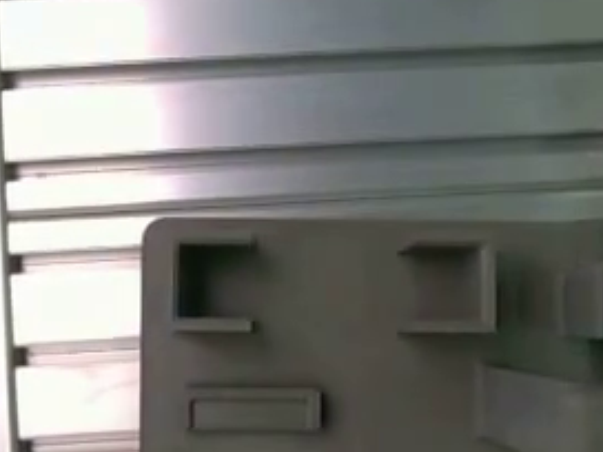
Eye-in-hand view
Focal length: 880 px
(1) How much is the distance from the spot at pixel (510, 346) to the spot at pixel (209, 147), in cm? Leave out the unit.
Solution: 15.5
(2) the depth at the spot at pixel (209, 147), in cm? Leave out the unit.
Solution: 38.5
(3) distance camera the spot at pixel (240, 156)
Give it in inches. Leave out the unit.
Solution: 15.2
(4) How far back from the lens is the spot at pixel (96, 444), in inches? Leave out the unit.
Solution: 14.6
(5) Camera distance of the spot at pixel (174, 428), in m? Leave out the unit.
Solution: 0.365
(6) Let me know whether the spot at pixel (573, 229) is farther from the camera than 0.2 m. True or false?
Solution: true
